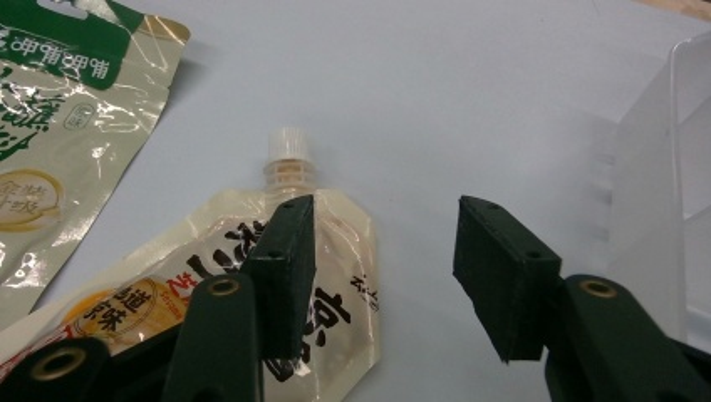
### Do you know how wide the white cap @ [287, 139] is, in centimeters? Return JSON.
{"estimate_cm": 2}

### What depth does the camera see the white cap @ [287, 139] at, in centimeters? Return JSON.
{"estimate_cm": 18}

